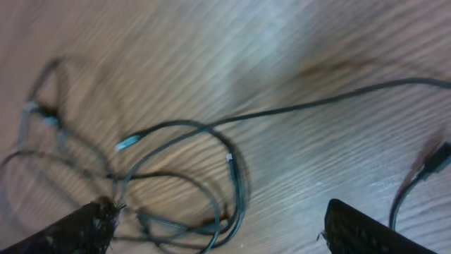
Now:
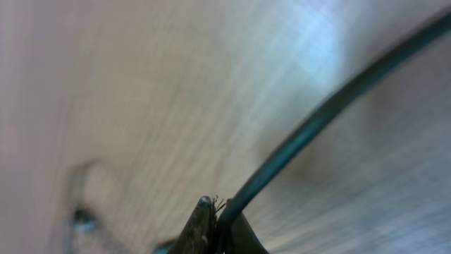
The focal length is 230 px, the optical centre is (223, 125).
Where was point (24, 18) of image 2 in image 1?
out of view
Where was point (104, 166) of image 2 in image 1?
[82, 61]
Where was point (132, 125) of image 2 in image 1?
[124, 25]
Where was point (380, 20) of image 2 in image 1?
out of view
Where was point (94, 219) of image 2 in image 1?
[57, 114]
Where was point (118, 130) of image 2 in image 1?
[107, 28]
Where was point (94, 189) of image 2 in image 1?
[63, 83]
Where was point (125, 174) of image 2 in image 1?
[106, 69]
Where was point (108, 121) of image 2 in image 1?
[97, 18]
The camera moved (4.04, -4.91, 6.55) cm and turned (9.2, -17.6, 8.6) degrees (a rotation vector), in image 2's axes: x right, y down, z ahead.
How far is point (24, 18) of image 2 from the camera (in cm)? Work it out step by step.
In image 1: out of view, so can't triangulate
Depth ≈ 22.8 cm
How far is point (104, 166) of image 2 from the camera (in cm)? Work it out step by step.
In image 1: (82, 61)
Lens distortion: small
With the camera's turn undone = (82, 61) rotated by (-9.2, 17.6, -8.6) degrees = (164, 119)
Disparity in x = 164 − 104 = 60 px
Pixels from centre = 164 − 223 = -59 px
Depth = (focal length × move right − pixels from centre × move ahead) / disparity = (230 × 4.04 − (-59) × 6.55) / 60 = (929.2 − (-386.45)) / 60 = 1315.65 / 60 = 21.9 cm
